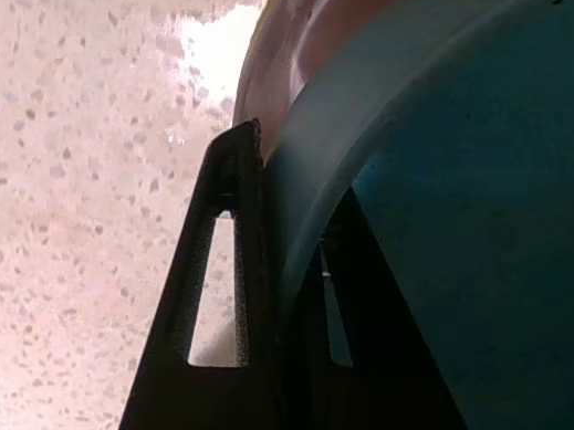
Seen from the camera, of the point at (484, 359) and the point at (136, 338) the further one is the point at (136, 338).
Between the point at (195, 93) and the point at (81, 349), the nearer to the camera turns out to be the point at (195, 93).
The camera depth at the point at (563, 248) is 175 mm.
